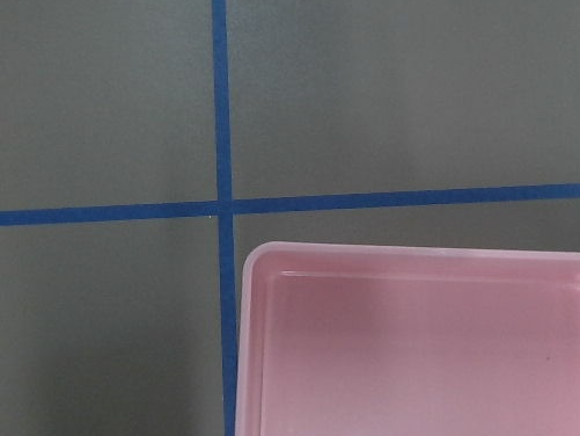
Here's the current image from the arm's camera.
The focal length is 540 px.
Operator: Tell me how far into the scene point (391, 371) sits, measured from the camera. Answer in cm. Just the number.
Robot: 35.3
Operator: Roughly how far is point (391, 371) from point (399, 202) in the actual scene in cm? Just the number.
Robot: 11.4
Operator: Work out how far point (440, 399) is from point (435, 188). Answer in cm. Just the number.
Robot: 14.2
